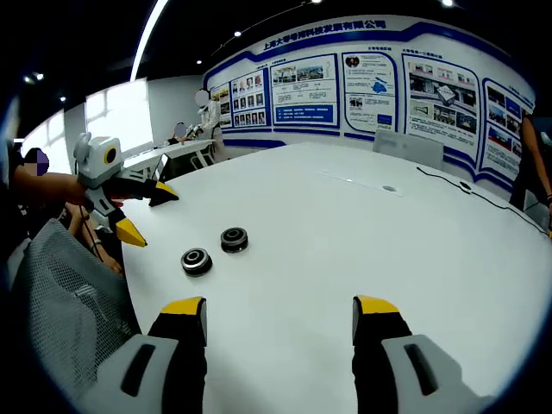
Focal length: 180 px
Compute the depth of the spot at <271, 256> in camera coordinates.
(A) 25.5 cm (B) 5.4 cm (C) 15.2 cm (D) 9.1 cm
A
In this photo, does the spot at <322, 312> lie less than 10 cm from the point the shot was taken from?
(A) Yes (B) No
B
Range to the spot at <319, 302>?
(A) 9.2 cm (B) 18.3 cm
B
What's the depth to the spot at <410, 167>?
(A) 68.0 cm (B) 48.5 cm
A
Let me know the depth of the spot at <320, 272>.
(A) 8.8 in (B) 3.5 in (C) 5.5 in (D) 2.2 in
A
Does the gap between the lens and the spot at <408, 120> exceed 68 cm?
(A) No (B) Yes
B
